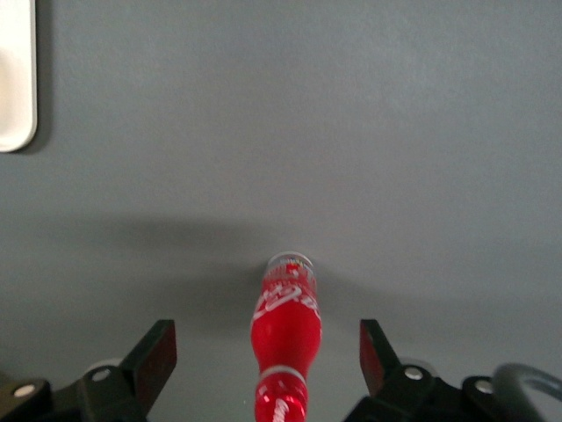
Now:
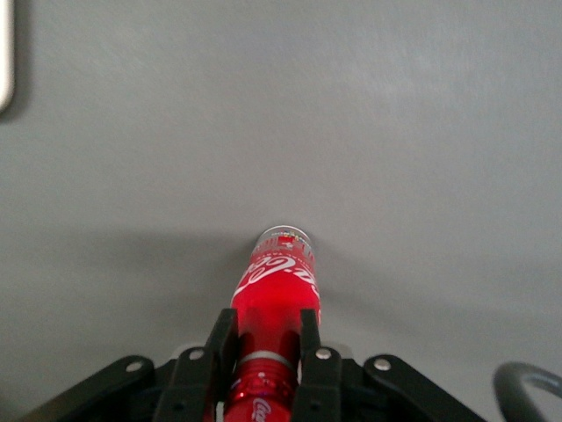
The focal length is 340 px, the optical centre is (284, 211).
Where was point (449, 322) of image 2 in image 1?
[417, 322]
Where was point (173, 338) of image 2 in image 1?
[178, 337]
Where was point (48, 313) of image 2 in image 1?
[68, 316]
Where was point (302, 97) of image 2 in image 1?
[289, 129]
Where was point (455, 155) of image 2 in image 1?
[422, 179]
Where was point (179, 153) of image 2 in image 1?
[181, 178]
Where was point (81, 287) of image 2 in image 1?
[96, 293]
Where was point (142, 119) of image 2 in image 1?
[148, 148]
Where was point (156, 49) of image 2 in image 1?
[160, 87]
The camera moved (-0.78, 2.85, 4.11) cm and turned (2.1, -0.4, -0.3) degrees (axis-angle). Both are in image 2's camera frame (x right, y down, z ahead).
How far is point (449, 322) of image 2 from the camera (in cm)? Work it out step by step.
Same point in image 1: (417, 322)
Lens distortion: small
Corrected for the turn = (417, 322) rotated by (-2.1, 0.4, 0.3) degrees = (421, 337)
Parallax in x = 421 − 449 = -28 px
Pixels from centre = 421 − 284 = 137 px
Depth = (focal length × move right − pixels from centre × move ahead) / parallax = (340 × (-0.78) − 137 × 4.11) / (-28) = (-265.2 − 563.07) / (-28) = -828.27 / (-28) = 29.6 cm
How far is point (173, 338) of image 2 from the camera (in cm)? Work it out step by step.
Same point in image 1: (178, 337)
Lens distortion: small
Corrected for the turn = (178, 337) rotated by (-2.1, 0.4, 0.3) degrees = (178, 351)
Parallax in y = 351 − 338 = 13 px
Pixels from centre = 351 − 211 = 140 px
Depth = (focal length × move down − pixels from centre × move ahead) / parallax = (340 × 2.85 − 140 × 4.11) / 13 = (969 − 575.4) / 13 = 393.6 / 13 = 30.3 cm
